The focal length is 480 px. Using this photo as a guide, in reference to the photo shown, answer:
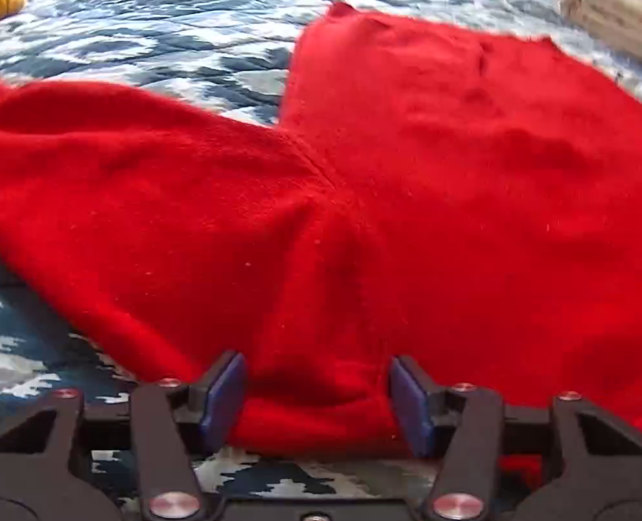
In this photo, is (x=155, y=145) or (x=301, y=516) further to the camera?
(x=155, y=145)

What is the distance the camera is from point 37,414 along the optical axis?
0.08m

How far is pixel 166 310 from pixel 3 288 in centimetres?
7.5

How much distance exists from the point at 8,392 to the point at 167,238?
0.08m

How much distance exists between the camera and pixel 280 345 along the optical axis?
0.15 metres

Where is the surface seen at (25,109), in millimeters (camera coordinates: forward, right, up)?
(222, -166, 85)

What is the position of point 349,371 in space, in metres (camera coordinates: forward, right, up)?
(0.148, 0.009, -0.035)

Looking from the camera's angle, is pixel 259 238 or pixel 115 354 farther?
pixel 259 238

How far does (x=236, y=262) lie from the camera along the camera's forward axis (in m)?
0.17

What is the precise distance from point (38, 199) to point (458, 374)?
0.18 meters

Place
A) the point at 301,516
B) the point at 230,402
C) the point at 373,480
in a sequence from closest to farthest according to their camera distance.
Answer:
1. the point at 301,516
2. the point at 230,402
3. the point at 373,480

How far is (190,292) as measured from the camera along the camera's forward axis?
0.538 ft

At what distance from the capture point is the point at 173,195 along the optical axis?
0.629ft

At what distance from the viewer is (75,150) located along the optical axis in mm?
200

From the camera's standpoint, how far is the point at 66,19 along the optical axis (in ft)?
1.30

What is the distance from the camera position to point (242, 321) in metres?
0.16

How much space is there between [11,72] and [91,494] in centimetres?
36.9

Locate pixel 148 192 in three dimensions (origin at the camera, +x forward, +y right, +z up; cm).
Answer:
(19.1, -7.2, 2.8)

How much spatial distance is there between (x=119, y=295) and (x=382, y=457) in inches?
4.11

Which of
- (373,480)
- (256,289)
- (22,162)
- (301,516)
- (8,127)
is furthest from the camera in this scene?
(8,127)

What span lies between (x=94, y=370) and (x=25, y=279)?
0.05 meters

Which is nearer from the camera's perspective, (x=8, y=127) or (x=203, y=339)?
(x=203, y=339)

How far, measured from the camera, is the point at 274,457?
0.14 m
